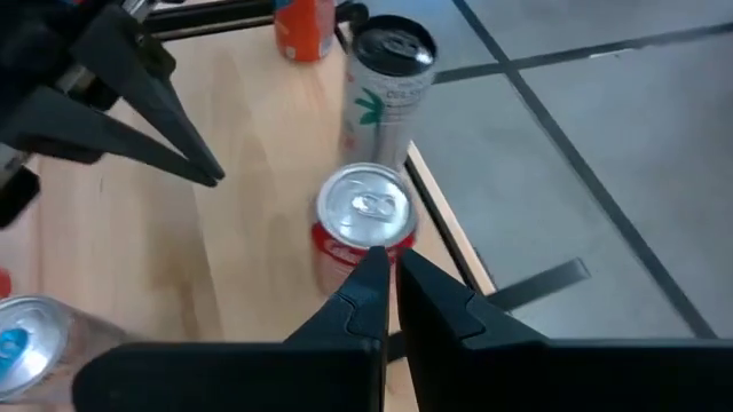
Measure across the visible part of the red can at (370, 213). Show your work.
Physical size ≈ 5.9 cm
Edge pixels: (312, 241), (409, 196)
Apparent size = √((409 - 312)² + (241 - 196)²) = 107 px
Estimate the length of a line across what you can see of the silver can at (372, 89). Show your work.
Physical size ≈ 4.9 cm
Edge pixels: (345, 86), (422, 96)
Apparent size = √((422 - 345)² + (96 - 86)²) = 78 px
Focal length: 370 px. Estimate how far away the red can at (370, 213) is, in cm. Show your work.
Distance = focal length × physical size / apparent size = 370 × 5.9 / 107 = 20.4 cm
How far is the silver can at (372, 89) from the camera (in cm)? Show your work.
Distance = focal length × physical size / apparent size = 370 × 4.9 / 78 = 23.2 cm
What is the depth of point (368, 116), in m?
0.241
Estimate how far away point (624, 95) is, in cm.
174.1
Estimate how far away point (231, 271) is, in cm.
30.3
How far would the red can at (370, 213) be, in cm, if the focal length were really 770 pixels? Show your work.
Distance = focal length × physical size / apparent size = 770 × 5.9 / 107 = 42.5 cm
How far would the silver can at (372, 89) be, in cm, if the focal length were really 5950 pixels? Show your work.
Distance = focal length × physical size / apparent size = 5950 × 4.9 / 78 = 373.8 cm
